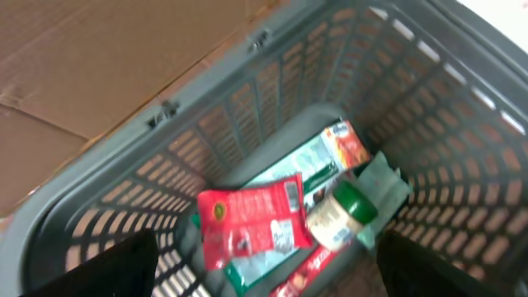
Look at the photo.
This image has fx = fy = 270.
[request] If the robot kept only the left half of the image, would the green lid still be visible?
[reply] no
[request] In this photo, which way should my eyes move to go from the orange-printed packet near 340,137 to the red foil packet near 252,218, left or right?
[reply] left
[request] Is there more horizontal room between the green lid and the right edge of the photo than between it and the left edge?
[reply] no
[request] If the orange-printed packet near 340,137 and the red foil packet near 252,218 traded places, would the orange-printed packet near 340,137 end up to the left or right of the red foil packet near 252,218?
[reply] left
